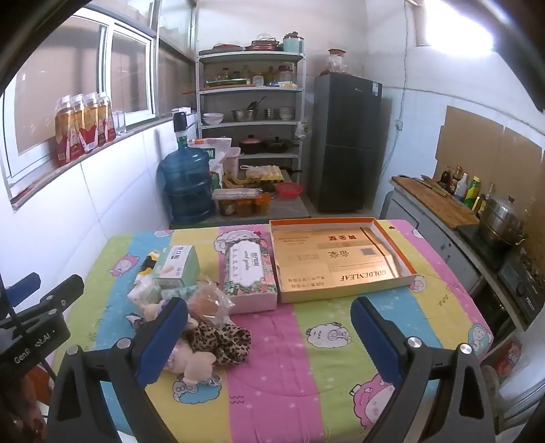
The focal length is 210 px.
Estimate the real-world distance between pixel (207,93) and pixel (227,319). Report lengths in meters. Reply in plain English.

My estimate is 1.975 meters.

Estimate the real-world distance between pixel (399,284) and pixel (211,73). Report lengths in meters. Reply in plain English.

My estimate is 2.395 meters.

Estimate the real-world distance between pixel (282,86) and pixel (361,248). Report lengths in meters. Reply in plain English.

My estimate is 1.858 meters.

Which of pixel (361,248) and pixel (399,284) is at the greater distance from the camera? Reply in plain English.

Pixel (361,248).

Tell me which of pixel (211,73) and pixel (317,350) is more distant from the lens. Reply in plain English.

Pixel (211,73) sits farther back.

Is pixel (227,319) farther from the camera than pixel (282,86)? Write 1 for yes and 0 for no.

0

From where this photo was taken, how far away is pixel (207,93), in meters? Reply in plain English.

Pixel (207,93) sits about 1.530 meters away.

